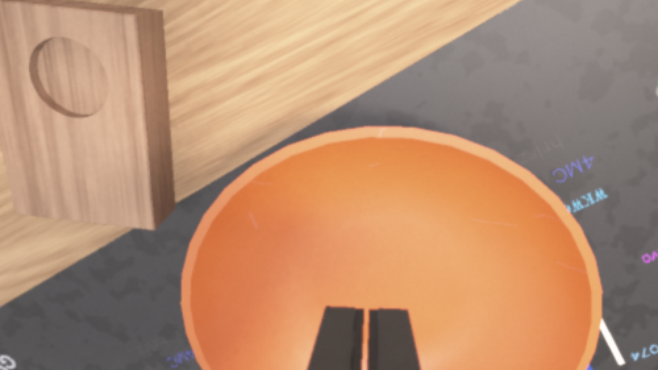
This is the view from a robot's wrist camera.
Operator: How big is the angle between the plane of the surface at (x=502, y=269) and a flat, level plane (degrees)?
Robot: 25
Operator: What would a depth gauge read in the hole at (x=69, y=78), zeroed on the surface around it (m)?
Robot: 0.004
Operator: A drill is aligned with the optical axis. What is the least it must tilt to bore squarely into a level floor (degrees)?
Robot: 24
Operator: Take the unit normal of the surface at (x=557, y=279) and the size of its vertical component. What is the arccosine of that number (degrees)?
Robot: 51
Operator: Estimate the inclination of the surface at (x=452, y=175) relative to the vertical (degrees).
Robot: 51
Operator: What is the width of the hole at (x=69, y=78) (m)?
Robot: 0.024
